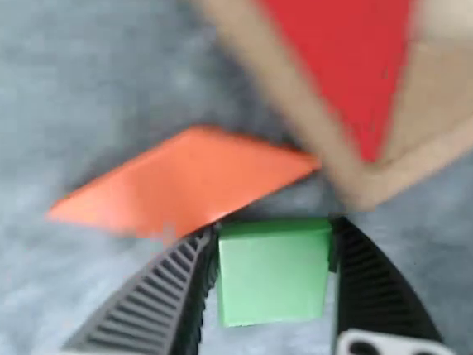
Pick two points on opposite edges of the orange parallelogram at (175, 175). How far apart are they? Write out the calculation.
Actual size ~ 2.7 cm
Endpoints: (160, 143), (201, 226)
Apparent size = sqrt((201 - 160)**2 + (226 - 143)**2) = 93 px
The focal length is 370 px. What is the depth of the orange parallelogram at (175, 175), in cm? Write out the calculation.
Distance = focal length * actual size / apparent size = 370 * 2.7 / 93 = 10.7 cm
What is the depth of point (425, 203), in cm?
11.9
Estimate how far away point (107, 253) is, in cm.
12.4
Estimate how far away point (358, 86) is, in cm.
9.2
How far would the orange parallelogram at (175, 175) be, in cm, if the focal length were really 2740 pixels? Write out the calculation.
Distance = focal length * actual size / apparent size = 2740 * 2.7 / 93 = 79.5 cm
